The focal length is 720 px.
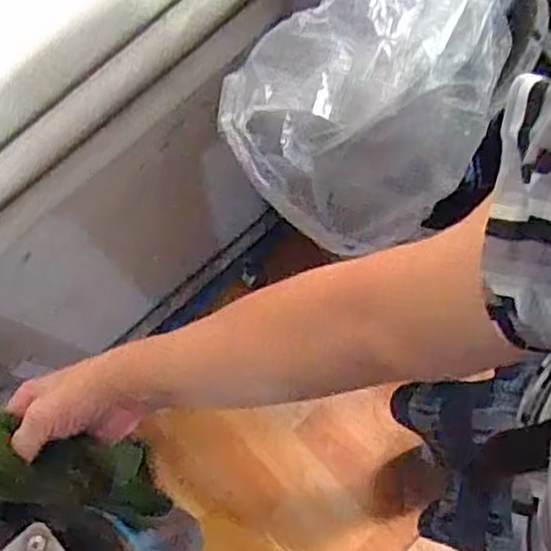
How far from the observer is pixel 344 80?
0.562 meters

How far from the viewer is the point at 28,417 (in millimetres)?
526

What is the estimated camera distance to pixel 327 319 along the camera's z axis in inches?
17.10

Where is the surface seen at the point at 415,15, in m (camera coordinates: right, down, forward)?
(0.112, -0.208, 0.562)

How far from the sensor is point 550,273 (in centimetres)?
27.3

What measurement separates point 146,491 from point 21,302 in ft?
1.876

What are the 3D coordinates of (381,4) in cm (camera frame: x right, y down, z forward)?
(8.5, -21.5, 55.8)

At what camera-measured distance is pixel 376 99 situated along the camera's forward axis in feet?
1.886

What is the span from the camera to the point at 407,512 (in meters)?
1.365

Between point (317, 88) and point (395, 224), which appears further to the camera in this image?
point (395, 224)

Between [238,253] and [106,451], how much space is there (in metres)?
0.834

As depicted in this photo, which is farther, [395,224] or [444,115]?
[395,224]

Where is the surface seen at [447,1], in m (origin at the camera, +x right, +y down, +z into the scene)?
(0.139, -0.221, 0.564)

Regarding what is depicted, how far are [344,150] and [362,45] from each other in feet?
0.298

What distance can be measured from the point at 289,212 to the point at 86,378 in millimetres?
214

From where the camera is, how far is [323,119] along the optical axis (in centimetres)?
56.9

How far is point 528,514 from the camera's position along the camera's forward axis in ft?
1.631

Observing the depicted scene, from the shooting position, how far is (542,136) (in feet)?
0.891

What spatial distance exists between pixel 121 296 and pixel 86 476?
0.705 metres

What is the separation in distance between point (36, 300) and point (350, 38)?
2.503ft
